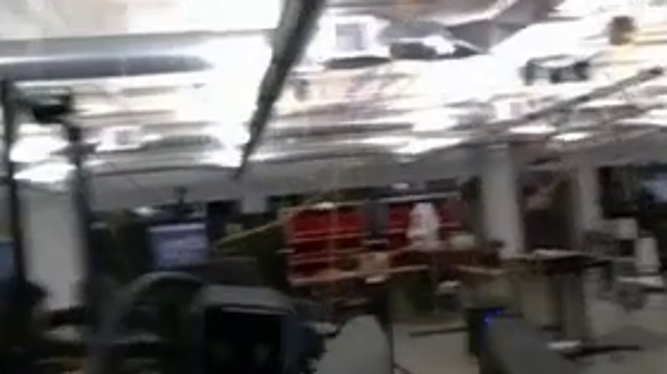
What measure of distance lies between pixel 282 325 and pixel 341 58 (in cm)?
534.6

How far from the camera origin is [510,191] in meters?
5.564

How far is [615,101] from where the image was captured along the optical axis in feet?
17.691

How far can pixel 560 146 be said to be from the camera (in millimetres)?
5492

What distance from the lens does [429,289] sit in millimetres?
5565

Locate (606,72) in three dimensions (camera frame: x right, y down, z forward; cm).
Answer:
(190.6, -79.2, 535.6)

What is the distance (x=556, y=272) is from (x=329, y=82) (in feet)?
7.012

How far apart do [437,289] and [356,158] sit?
3.672 feet

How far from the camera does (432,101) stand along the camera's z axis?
5601 mm

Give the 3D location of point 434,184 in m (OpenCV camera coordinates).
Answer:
(0.743, -0.011, 5.620)

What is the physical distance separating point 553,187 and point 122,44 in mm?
3075

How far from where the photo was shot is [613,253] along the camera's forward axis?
534.4cm

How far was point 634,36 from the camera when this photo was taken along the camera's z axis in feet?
17.340

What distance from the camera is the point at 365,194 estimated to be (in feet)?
18.510

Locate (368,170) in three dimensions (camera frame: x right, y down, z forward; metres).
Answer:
(0.258, -0.114, 5.645)

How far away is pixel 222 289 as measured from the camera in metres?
0.388

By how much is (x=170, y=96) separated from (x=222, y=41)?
24.58 inches

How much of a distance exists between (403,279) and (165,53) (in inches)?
88.71
